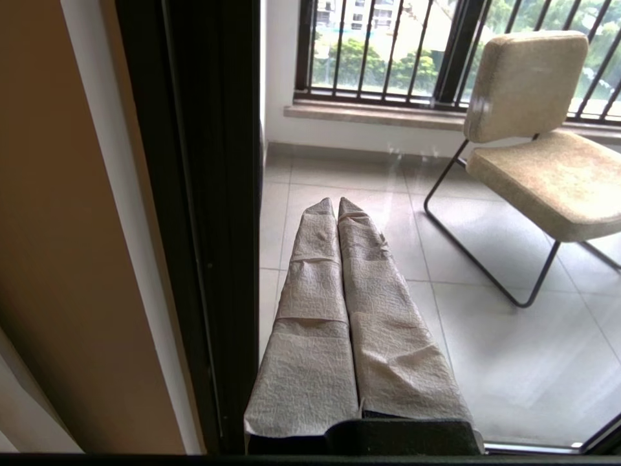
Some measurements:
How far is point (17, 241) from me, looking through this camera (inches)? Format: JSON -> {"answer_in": 17.2}
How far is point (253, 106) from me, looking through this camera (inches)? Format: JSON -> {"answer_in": 18.9}
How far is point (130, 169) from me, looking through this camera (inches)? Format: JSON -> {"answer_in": 17.4}
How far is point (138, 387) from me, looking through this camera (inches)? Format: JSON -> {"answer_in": 24.4}
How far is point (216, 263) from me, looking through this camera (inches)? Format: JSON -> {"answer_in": 25.9}
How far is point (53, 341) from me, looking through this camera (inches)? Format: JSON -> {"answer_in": 21.7}
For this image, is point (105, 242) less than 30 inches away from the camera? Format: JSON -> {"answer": true}
